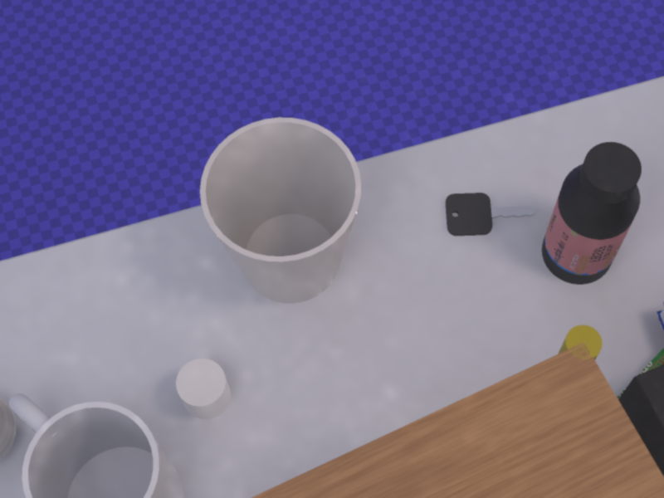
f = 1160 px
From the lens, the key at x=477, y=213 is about 71.3 cm away.
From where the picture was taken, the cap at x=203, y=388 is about 64.7 cm away.
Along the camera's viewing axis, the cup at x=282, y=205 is 70.7 cm out.
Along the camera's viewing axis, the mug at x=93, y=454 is 65.3 cm out.
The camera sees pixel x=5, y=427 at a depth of 63.8 cm.
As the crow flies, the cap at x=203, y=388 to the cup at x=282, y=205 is 12.8 cm.
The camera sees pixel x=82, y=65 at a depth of 151.0 cm.
